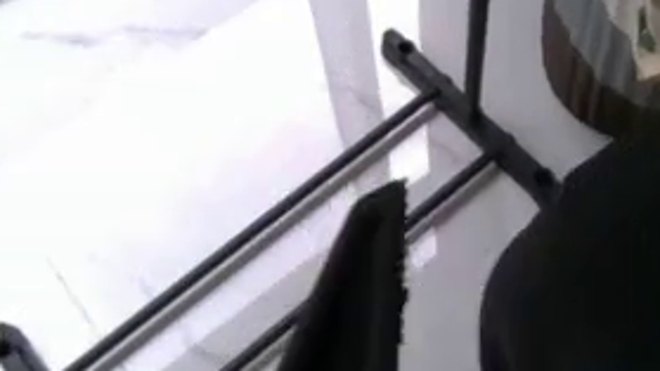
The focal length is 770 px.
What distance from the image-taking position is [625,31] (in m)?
0.87

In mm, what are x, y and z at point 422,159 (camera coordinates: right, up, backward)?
(142, 38, -1166)

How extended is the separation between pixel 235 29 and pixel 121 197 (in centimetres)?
33.5

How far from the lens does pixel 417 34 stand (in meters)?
1.27

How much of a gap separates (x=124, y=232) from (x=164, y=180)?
9.7 cm

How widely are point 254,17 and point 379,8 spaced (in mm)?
207

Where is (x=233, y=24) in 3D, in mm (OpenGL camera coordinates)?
(-154, 262, -1311)

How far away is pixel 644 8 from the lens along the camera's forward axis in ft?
2.55

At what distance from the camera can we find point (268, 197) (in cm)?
116.2

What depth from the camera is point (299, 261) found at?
1110 mm

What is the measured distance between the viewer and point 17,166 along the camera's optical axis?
1223mm

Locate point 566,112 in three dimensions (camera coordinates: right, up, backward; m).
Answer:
(0.370, 0.114, -1.182)

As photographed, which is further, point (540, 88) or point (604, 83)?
point (540, 88)

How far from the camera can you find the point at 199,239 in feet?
3.75

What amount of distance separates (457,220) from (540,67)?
11.92 inches

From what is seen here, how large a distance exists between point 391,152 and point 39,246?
1.729 feet

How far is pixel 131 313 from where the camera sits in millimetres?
1100

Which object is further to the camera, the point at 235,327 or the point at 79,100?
the point at 79,100

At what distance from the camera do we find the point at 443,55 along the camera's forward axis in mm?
1251

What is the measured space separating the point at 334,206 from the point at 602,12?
45.9cm
